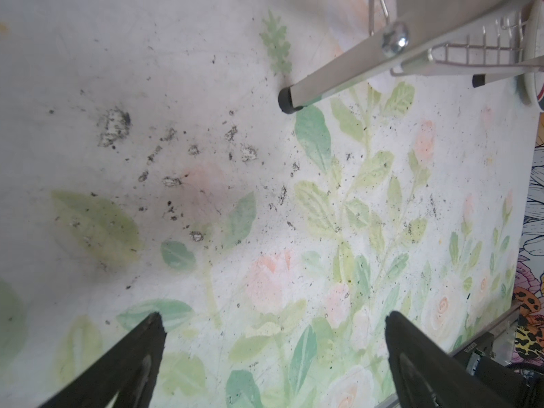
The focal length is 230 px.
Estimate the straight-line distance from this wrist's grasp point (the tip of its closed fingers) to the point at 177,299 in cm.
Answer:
6.7

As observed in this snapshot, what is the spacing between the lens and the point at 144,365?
8.3 centimetres

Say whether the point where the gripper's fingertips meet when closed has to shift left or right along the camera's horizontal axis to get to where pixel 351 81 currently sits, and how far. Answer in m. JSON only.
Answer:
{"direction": "right", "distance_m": 0.035}

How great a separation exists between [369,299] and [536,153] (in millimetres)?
642

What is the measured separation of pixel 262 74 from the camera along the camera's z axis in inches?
5.63

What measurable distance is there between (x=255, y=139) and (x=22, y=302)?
131 mm

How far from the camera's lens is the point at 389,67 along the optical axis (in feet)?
0.297

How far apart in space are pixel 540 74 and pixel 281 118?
0.584 m

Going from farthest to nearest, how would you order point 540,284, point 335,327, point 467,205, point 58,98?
1. point 540,284
2. point 467,205
3. point 335,327
4. point 58,98

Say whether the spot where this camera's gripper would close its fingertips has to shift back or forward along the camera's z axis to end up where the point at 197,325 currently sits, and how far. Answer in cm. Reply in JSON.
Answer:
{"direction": "forward", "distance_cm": 4.5}

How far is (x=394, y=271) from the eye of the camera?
0.808 feet

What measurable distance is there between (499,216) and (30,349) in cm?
60.0

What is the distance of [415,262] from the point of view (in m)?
0.268

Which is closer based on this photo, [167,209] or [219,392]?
[167,209]

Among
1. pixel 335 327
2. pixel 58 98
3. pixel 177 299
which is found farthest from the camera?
pixel 335 327

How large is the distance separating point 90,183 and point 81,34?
6.0 cm

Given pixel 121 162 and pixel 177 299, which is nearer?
pixel 121 162

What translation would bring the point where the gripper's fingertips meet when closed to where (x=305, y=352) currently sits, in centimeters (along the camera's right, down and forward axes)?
(2.5, 6.6, 9.4)

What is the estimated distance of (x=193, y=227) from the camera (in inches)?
5.25

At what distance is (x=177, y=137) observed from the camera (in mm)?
123

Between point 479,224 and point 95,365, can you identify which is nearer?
point 95,365

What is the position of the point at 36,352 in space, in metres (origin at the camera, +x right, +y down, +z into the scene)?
(-0.104, 0.061, 0.106)

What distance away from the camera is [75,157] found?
0.103m

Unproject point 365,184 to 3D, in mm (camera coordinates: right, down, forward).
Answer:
(85, -17, 205)

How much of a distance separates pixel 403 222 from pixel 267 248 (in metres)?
0.169

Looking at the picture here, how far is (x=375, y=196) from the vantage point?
21.5cm

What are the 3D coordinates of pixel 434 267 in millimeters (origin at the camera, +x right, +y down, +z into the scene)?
(210, 77, 293)
